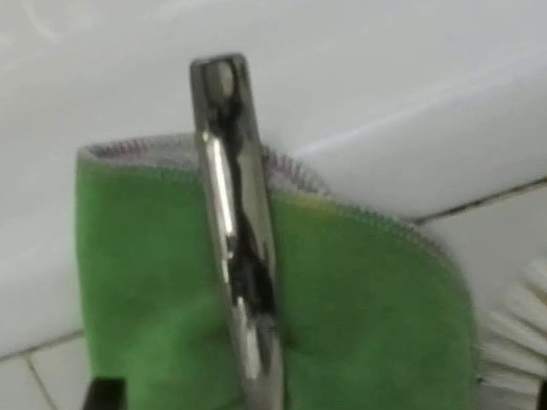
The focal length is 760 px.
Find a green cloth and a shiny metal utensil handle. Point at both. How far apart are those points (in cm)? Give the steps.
Green cloth: at (373, 292), depth ≈ 20.7 cm
Shiny metal utensil handle: at (220, 74), depth ≈ 18.4 cm
Gap across the image ≈ 6.7 cm
Depth gap = 20.7 − 18.4 = 2.3 cm
Distance = √(gap across the image² + depth gap²) = √(6.7² + 2.3²) = 7.1 cm
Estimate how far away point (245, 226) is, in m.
0.193
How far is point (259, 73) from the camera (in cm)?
20.4
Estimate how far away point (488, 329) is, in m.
0.219
